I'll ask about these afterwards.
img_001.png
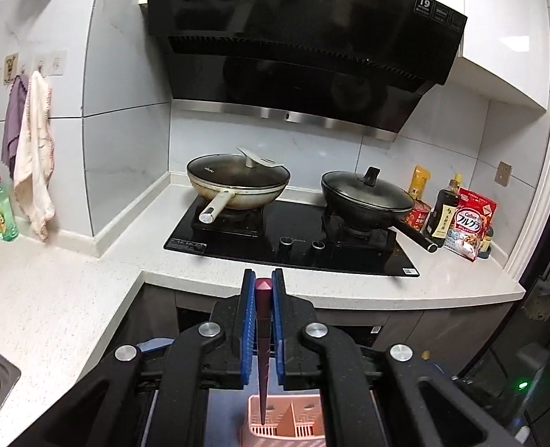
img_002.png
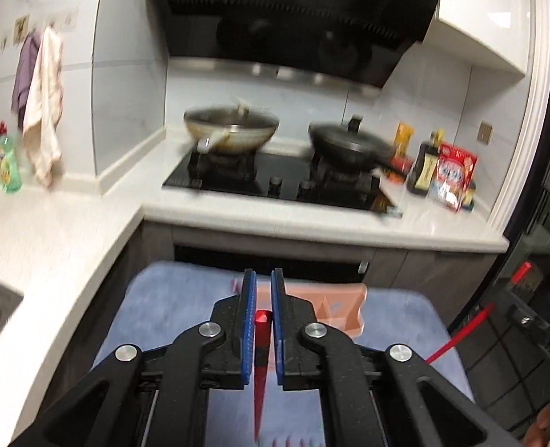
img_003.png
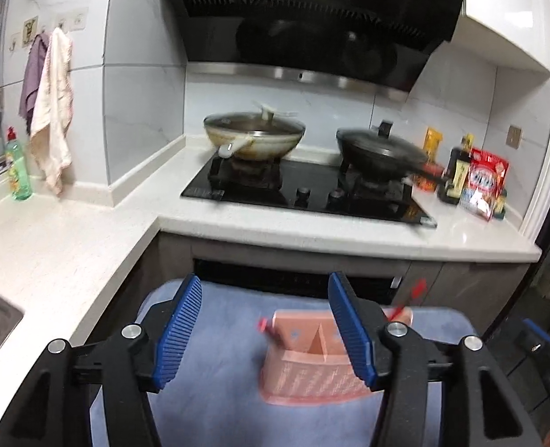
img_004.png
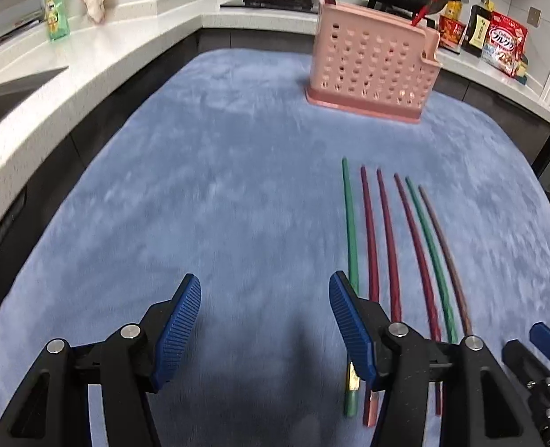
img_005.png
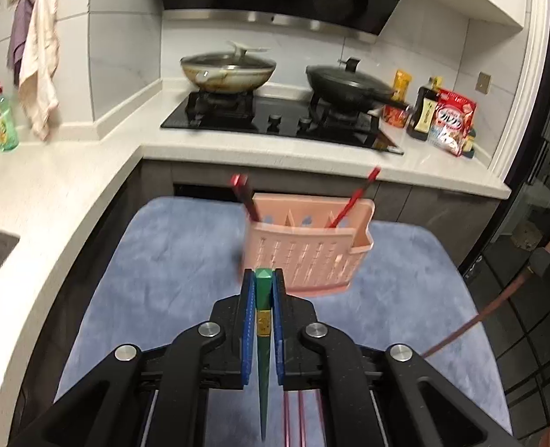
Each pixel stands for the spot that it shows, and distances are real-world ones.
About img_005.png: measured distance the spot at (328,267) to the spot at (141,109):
82.2 centimeters
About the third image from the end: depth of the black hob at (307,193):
74.6 centimeters
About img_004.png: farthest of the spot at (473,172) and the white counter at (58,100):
the spot at (473,172)
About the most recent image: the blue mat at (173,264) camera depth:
42.9 centimeters
